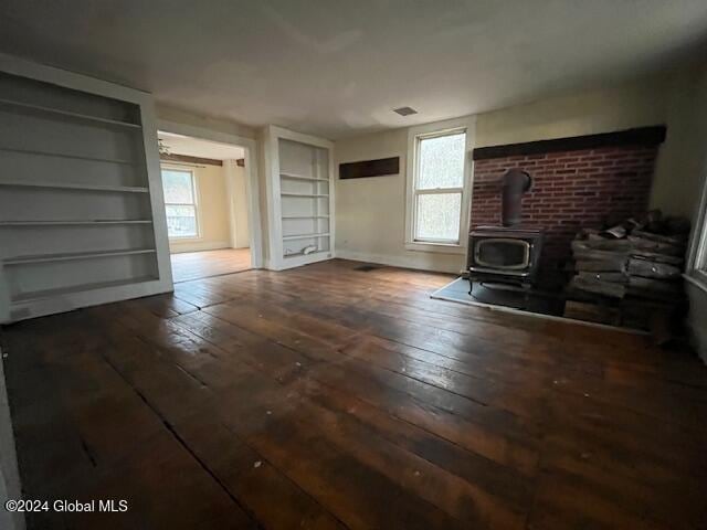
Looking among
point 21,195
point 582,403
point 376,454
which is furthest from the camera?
point 21,195

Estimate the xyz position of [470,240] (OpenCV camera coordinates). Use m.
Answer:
(1.38, -0.29, 3.57)

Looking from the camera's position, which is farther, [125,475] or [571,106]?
[571,106]

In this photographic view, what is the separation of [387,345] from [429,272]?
2843mm

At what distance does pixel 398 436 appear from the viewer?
1.37m

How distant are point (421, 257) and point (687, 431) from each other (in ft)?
12.6

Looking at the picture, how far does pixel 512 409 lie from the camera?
155cm

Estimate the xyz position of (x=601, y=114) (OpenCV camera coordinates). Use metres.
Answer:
(2.81, -1.71, 3.41)

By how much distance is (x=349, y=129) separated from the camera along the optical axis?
5.03 m

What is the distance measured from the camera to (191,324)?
8.87 feet

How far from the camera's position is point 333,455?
1.26 meters

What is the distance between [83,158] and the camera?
3.23 m

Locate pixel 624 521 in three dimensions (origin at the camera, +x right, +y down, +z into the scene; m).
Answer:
(0.89, 0.84, 0.99)

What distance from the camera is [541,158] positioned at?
12.4 feet

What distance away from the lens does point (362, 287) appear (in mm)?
3973

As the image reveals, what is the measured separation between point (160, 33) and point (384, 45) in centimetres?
173

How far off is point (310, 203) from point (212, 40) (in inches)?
143

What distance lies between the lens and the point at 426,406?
61.7 inches

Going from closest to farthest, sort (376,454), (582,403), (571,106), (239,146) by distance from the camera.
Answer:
(376,454), (582,403), (571,106), (239,146)

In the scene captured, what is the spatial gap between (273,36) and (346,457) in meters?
2.85

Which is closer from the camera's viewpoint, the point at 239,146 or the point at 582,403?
the point at 582,403

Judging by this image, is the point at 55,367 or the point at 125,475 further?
the point at 55,367

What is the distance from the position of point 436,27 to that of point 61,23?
271 cm
